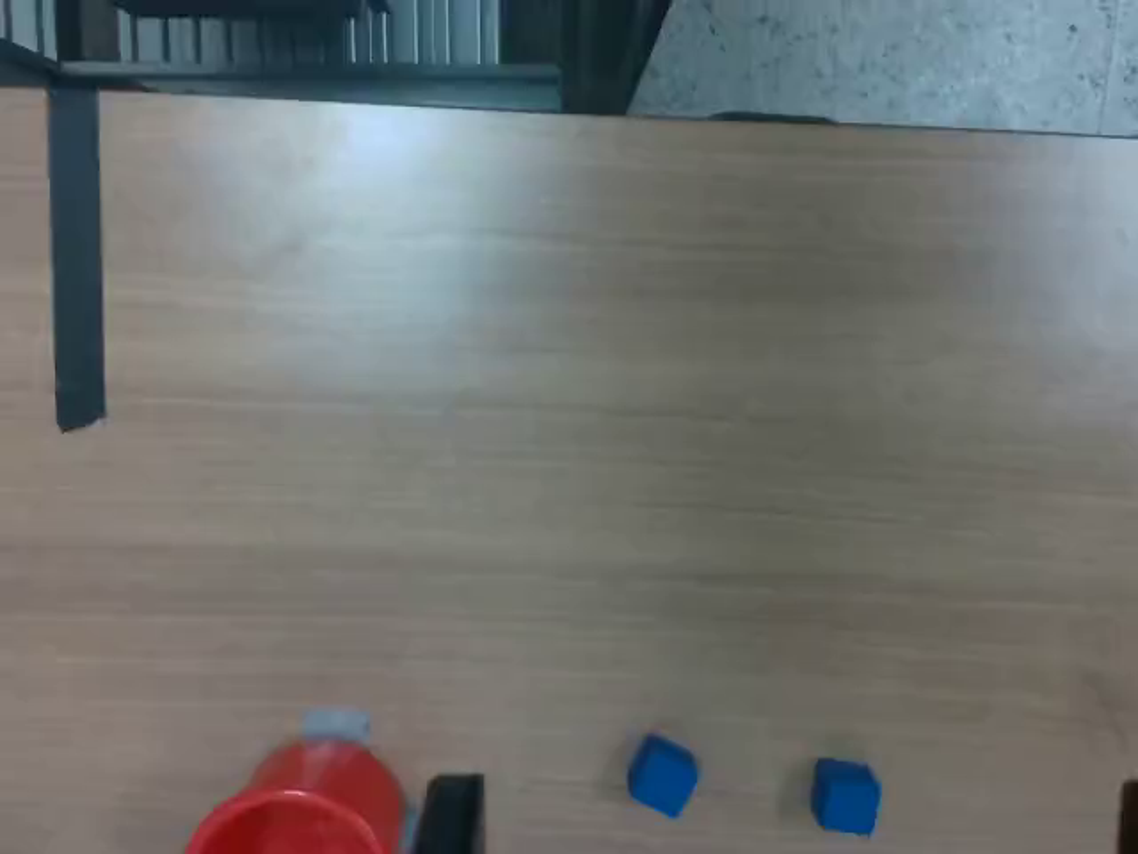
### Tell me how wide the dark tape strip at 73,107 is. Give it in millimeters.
Around 21 millimetres

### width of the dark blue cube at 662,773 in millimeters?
Around 31 millimetres

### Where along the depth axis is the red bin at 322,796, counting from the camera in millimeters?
Around 474 millimetres

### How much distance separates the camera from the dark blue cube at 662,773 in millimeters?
Around 518 millimetres

